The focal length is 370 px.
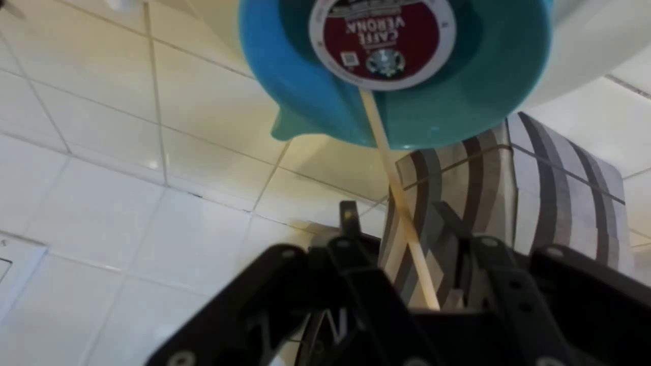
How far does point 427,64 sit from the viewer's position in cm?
13.3

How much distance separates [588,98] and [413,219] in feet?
0.40

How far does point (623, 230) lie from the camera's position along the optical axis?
0.23 m

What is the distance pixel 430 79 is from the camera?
152 millimetres

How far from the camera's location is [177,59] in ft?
0.82

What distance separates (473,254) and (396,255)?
135 millimetres

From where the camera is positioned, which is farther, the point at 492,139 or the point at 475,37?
the point at 492,139

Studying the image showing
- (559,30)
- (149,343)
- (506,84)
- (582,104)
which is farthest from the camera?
(149,343)

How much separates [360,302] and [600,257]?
0.19 metres

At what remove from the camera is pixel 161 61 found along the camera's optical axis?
25.5 centimetres

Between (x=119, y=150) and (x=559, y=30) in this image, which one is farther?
(x=119, y=150)

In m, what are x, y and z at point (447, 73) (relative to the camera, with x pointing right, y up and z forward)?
(0.047, 0.043, 0.146)

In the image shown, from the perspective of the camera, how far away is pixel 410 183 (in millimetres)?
271

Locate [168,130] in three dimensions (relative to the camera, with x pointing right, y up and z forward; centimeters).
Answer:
(-14.4, 4.8, 33.9)

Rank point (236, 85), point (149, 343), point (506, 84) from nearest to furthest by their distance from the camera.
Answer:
point (506, 84) < point (236, 85) < point (149, 343)

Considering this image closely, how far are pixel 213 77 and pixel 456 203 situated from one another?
0.591ft

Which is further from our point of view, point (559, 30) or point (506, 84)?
point (559, 30)

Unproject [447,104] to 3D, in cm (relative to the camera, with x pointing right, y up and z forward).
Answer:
(4.8, 3.2, 14.9)

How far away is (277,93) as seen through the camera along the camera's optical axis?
5.69 inches

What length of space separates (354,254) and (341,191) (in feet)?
0.83

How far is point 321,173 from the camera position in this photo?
34.5 centimetres

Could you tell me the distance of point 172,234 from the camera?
443mm

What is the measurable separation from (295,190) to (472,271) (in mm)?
279
